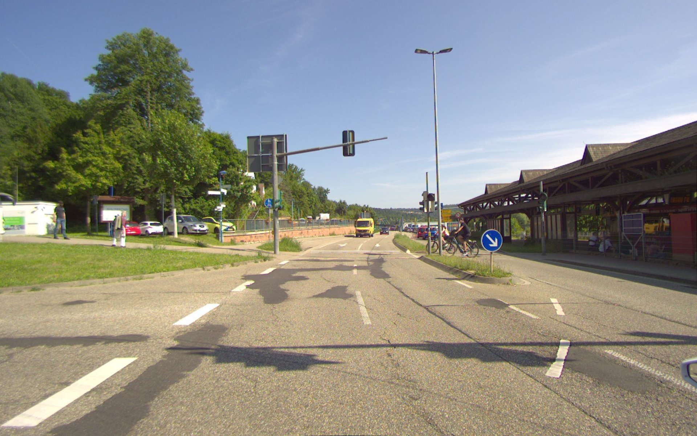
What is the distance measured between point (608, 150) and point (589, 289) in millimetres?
19832

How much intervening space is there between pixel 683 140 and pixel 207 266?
18.9 m

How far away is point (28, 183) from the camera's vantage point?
4293cm

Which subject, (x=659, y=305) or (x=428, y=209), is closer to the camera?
(x=659, y=305)

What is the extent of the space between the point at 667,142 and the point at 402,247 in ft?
44.9

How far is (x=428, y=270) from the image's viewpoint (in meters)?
12.2

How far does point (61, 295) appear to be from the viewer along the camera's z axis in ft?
25.5

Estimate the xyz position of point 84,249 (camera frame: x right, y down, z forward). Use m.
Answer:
(-10.47, 1.07, 14.01)

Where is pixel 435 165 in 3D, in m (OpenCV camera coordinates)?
(3.91, -2.46, 16.66)

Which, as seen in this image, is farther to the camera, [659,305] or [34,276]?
[34,276]

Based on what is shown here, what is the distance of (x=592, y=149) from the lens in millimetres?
23625

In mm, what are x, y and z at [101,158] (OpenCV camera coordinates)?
(-15113, -3610, 21598)

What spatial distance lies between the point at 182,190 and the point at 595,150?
42037 millimetres

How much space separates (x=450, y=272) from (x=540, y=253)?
10291 mm

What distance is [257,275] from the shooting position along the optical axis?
1092 cm

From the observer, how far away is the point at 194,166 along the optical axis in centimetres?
2186

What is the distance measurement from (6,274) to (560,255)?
2089 cm

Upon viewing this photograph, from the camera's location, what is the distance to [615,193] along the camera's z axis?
58.2ft

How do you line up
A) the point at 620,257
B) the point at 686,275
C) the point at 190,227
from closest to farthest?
the point at 686,275, the point at 620,257, the point at 190,227

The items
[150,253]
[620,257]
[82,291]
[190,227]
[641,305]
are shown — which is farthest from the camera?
[190,227]

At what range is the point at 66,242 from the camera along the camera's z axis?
51.1 feet

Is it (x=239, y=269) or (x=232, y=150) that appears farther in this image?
(x=232, y=150)

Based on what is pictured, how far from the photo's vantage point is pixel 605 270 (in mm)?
12012
